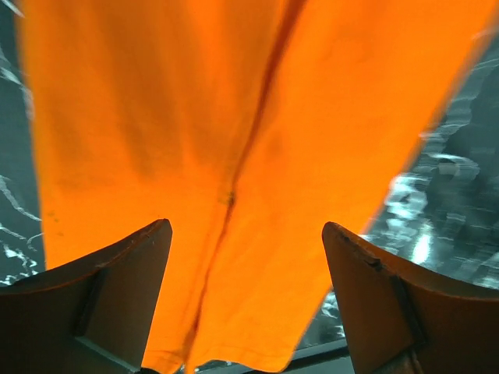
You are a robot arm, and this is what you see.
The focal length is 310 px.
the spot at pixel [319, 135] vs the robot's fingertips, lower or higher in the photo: higher
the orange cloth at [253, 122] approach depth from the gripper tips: 5 cm
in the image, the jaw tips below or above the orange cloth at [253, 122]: below
